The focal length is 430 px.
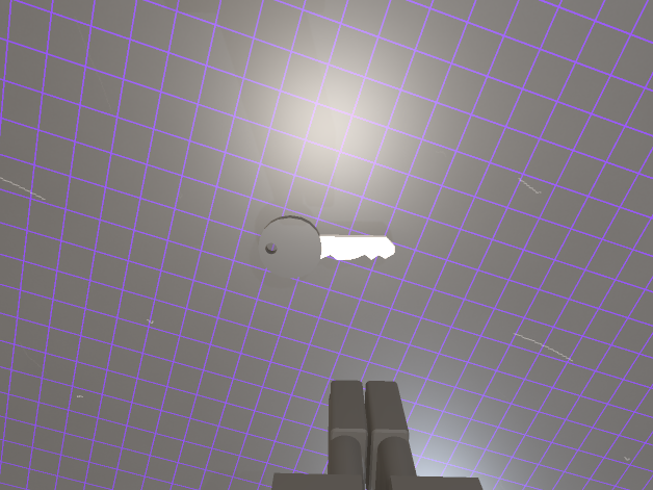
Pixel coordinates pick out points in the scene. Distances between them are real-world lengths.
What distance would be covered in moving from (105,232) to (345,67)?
0.098 metres

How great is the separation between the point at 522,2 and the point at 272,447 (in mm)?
181

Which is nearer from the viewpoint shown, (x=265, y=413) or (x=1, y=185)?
(x=1, y=185)

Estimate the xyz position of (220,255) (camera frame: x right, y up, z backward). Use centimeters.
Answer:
(-3.7, -0.4, -15.2)

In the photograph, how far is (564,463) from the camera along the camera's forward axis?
7.04 inches

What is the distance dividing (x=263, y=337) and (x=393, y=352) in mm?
49

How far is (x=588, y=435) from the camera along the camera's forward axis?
17.4 cm

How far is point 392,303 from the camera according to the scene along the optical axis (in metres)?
0.157

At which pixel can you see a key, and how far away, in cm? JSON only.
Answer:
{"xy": [313, 247], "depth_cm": 14.7}

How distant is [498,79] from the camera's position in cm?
13.4

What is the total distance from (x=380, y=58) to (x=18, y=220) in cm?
13.3

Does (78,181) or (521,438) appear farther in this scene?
(521,438)

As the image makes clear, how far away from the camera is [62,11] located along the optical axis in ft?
0.422

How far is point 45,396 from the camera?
17.1 centimetres

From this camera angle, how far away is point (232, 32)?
13.0 cm

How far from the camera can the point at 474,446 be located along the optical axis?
0.580ft

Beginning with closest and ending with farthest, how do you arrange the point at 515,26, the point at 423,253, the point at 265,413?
the point at 515,26 < the point at 423,253 < the point at 265,413

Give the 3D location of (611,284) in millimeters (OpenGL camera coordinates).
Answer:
(101, -14, -154)
